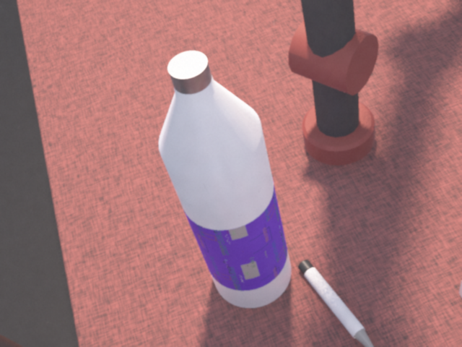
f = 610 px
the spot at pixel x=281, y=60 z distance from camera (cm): 90.1
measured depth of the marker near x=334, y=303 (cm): 63.5
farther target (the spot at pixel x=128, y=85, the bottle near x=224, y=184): spot at pixel x=128, y=85
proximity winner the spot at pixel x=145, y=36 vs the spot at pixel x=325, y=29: spot at pixel x=325, y=29
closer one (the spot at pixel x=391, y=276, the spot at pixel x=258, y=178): spot at pixel x=258, y=178
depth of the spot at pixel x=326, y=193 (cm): 74.0
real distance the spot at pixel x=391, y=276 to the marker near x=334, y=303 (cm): 7.3
